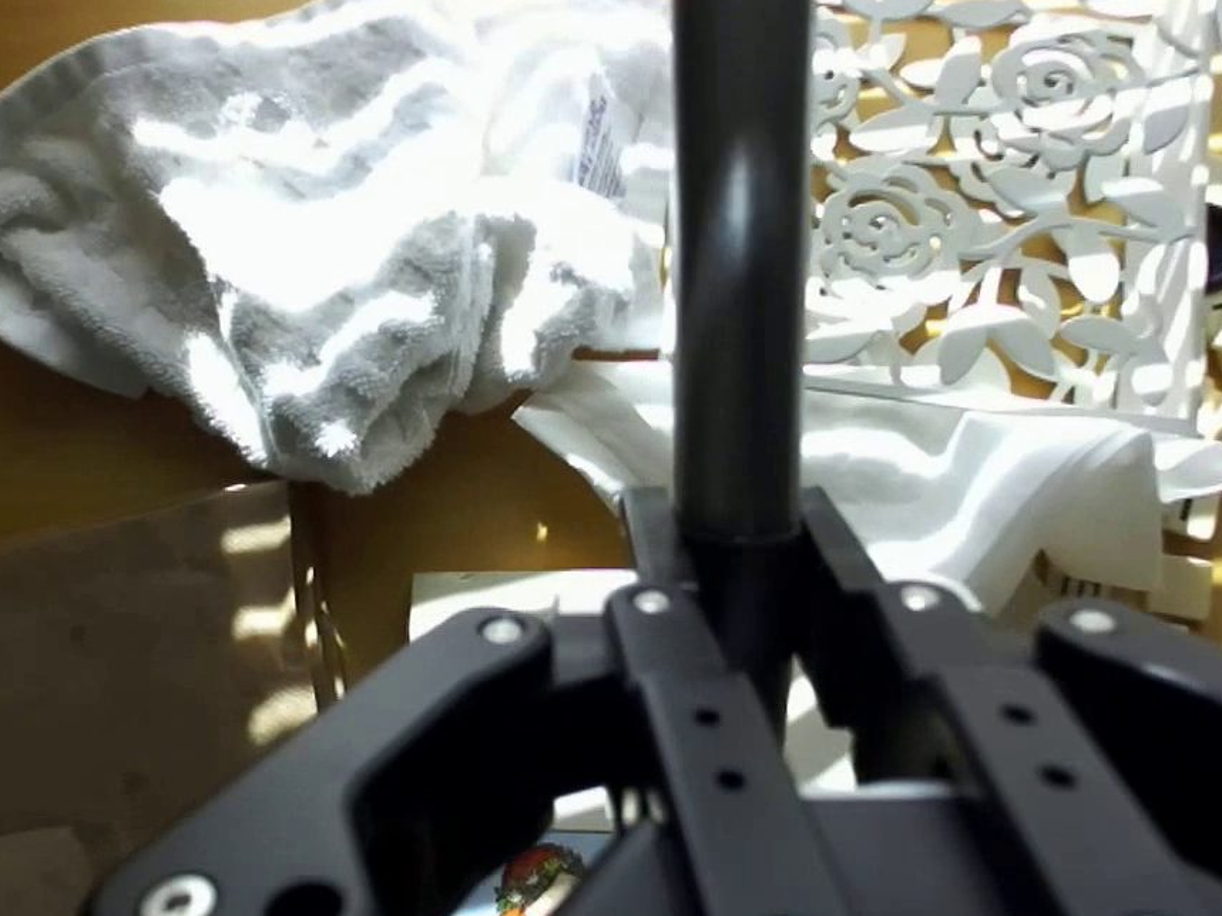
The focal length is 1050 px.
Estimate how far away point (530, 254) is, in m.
0.304
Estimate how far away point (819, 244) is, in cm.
31.9
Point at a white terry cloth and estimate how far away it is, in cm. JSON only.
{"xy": [324, 221], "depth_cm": 30.5}
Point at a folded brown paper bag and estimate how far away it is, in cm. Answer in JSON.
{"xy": [10, 704], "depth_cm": 31.8}
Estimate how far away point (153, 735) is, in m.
0.312
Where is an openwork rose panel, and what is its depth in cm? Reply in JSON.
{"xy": [1051, 86], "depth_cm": 32.5}
